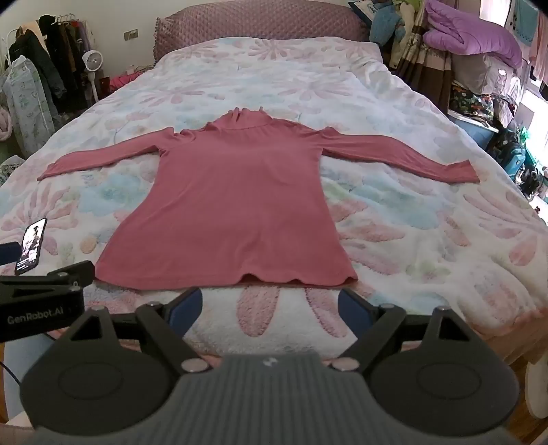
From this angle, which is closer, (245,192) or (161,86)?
(245,192)

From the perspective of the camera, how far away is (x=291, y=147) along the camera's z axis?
0.611m

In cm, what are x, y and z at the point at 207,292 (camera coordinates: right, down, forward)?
(-8.3, 7.9, 32.4)

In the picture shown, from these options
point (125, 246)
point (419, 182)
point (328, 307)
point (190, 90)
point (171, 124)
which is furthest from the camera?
point (190, 90)

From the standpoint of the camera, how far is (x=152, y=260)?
0.358 metres

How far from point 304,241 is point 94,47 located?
3.216 m

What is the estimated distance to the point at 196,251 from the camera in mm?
373

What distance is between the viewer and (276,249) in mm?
380

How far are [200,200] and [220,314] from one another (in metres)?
0.232

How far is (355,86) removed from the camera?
1.063 metres

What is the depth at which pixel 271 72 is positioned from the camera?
3.992 feet

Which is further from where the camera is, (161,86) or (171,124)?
(161,86)

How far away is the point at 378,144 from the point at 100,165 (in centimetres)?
77.1

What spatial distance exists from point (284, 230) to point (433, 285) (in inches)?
9.86

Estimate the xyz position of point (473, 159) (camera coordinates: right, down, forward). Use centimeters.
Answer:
(62.7, -22.5, 59.8)

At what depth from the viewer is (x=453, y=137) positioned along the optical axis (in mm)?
701

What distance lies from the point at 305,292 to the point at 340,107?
75.9 cm

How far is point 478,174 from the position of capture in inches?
21.69

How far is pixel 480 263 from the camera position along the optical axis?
1.148 feet

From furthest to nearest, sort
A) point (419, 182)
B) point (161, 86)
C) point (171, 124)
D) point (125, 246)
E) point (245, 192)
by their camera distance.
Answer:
1. point (161, 86)
2. point (171, 124)
3. point (419, 182)
4. point (245, 192)
5. point (125, 246)

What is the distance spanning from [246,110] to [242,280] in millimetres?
599

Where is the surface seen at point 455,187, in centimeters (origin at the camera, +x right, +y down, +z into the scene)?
(47.9, -11.5, 54.3)

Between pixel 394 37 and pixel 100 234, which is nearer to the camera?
pixel 100 234
